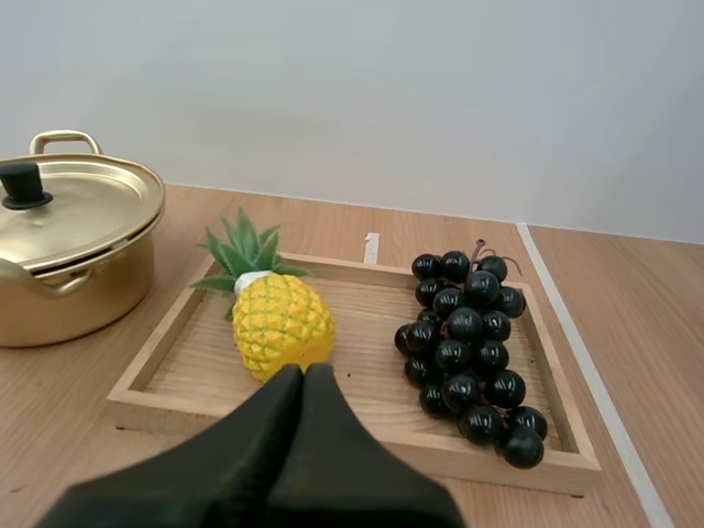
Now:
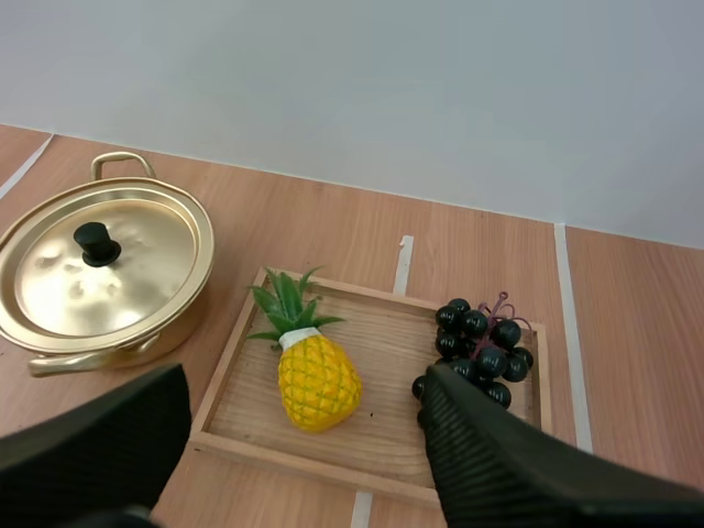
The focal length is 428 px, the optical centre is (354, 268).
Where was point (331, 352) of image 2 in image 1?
[297, 281]
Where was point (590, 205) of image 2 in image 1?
[546, 198]
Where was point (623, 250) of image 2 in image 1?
[586, 241]
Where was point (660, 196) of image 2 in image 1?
[608, 181]
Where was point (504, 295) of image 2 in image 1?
[481, 242]
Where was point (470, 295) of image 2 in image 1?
hidden
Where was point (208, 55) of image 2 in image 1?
[171, 60]
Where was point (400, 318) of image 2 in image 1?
[373, 290]
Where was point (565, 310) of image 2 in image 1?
[545, 285]
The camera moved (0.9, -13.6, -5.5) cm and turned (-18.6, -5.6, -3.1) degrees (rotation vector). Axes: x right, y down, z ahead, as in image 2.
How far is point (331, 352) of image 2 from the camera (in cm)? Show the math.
Match in image 1: (297, 281)
Lens distortion: small
Without the rotation = (297, 281) rotated by (18.6, 5.6, 3.1) degrees = (341, 137)
Disparity in y = 137 - 352 = -215 px
Pixels from centre = 137 - 268 = -131 px
Depth = (focal length · move down - pixels from centre · move ahead) / disparity = (428 · (-13.6) - (-131) · (-5.5)) / (-215) = (-5820.8 - 720.5) / (-215) = -6541.3 / (-215) = 30.4 cm
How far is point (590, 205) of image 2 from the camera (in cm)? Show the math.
Match in image 1: (546, 198)
Lens distortion: small
Without the rotation = (546, 198) rotated by (18.6, 5.6, 3.1) degrees = (634, 47)
Disparity in y = 47 - 205 = -158 px
Pixels from centre = 47 - 268 = -221 px
Depth = (focal length · move down - pixels from centre · move ahead) / disparity = (428 · (-13.6) - (-221) · (-5.5)) / (-158) = (-5820.8 - 1215.5) / (-158) = -7036.3 / (-158) = 44.5 cm
